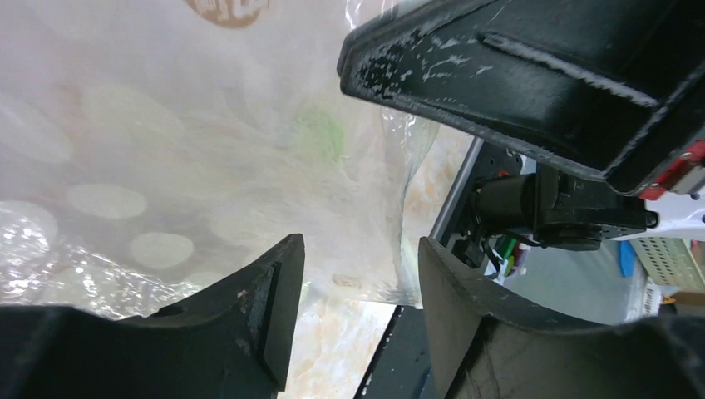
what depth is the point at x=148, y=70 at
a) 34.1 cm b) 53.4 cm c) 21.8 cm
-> c
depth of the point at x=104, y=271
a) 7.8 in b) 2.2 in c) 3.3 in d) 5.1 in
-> a
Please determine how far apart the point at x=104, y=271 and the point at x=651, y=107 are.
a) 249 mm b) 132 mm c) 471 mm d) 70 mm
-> a
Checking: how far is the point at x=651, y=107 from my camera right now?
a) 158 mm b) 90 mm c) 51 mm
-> b
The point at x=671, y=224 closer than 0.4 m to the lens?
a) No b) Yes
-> b
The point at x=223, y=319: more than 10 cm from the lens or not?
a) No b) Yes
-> a
